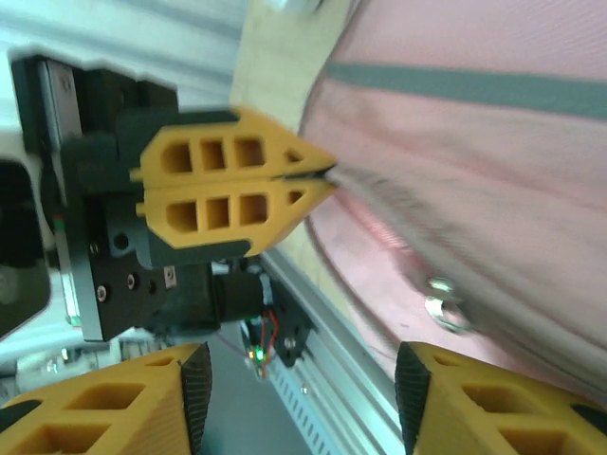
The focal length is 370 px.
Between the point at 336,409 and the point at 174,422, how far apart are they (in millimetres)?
330

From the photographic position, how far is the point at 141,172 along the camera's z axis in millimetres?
109

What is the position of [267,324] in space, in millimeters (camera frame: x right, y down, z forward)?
(-46, 121, 456)

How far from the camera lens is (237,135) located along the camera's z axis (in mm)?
113

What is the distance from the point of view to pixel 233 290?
1.414 feet

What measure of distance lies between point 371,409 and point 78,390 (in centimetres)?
30.4

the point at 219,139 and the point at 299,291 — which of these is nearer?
the point at 219,139

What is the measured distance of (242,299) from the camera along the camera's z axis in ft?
1.42

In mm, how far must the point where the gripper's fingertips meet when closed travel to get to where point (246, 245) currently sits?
40

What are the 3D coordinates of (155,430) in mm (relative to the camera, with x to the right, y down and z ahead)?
(-26, 35, 63)

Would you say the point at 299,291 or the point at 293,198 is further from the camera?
the point at 299,291

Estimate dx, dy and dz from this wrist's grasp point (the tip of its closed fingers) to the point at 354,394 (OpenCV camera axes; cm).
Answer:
(4.5, 12.1, 24.9)

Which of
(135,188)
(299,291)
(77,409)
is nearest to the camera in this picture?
(77,409)

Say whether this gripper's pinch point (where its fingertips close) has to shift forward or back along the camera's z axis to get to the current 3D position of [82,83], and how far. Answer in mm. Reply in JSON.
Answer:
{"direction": "forward", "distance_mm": 37}

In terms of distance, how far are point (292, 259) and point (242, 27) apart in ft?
1.40

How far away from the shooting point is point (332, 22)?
1.242 ft

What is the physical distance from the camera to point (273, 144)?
4.48 inches

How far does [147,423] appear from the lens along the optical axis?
0.06 m

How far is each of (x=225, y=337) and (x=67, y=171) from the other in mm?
526

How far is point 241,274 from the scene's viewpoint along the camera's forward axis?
17.75 inches

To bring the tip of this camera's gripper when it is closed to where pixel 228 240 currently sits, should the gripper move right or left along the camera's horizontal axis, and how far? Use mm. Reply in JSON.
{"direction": "left", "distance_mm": 24}

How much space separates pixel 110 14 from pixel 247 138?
0.56m

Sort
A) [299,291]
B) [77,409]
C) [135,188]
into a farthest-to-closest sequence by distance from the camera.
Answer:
[299,291], [135,188], [77,409]

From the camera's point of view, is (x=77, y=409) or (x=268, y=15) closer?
(x=77, y=409)

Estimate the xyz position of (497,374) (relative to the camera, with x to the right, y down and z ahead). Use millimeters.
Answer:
(38, 30, 73)

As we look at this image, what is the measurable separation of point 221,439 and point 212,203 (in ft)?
2.05

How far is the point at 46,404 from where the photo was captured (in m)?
0.06
